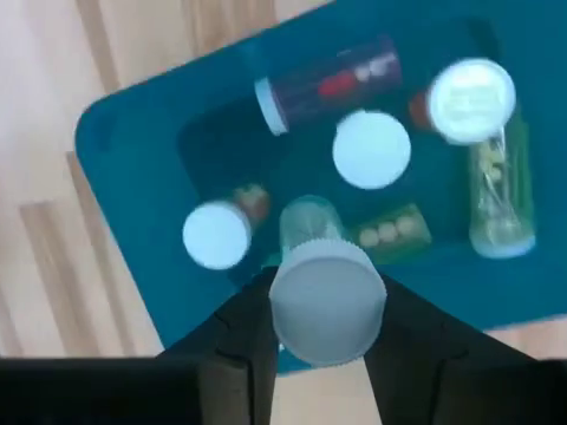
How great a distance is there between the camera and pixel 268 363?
7.7 cm

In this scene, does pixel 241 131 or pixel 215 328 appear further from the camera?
pixel 241 131

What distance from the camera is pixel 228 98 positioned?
0.19m

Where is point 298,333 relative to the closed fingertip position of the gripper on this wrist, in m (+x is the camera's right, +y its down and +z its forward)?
(-0.007, 0.007, -0.026)

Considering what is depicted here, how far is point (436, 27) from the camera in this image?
0.564ft

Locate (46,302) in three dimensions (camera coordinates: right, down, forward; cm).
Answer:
(-15.3, 5.8, 24.5)

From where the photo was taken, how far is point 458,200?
0.19 m

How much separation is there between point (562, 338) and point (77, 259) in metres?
0.28

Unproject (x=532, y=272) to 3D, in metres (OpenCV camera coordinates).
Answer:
(0.100, 0.024, 0.154)

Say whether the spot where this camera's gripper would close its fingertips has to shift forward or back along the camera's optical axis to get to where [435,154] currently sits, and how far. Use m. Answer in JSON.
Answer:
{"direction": "forward", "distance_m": 0.077}

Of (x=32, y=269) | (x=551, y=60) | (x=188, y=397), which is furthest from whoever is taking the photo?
(x=32, y=269)

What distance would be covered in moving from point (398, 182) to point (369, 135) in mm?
76

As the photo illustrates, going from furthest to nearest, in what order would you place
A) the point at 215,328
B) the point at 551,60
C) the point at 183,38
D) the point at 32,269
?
the point at 32,269, the point at 183,38, the point at 551,60, the point at 215,328

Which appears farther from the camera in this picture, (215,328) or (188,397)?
(215,328)

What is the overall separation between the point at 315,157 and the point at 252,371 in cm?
14.7

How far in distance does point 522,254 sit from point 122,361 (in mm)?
175

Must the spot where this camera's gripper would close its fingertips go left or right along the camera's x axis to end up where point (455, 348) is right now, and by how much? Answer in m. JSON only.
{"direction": "right", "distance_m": 0.018}

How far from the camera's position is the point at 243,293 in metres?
0.09

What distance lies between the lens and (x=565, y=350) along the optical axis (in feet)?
0.66

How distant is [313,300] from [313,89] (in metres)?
0.13

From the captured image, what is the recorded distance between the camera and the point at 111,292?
23.5cm

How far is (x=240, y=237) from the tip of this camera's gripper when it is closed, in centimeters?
4.3

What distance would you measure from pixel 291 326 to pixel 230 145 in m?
0.14

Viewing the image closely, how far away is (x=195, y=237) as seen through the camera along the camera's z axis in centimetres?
14.3

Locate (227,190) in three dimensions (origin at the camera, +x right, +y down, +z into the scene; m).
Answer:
(-0.030, -0.012, 0.207)

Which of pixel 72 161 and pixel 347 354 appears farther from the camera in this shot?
pixel 72 161

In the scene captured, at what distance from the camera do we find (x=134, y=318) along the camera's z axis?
237mm
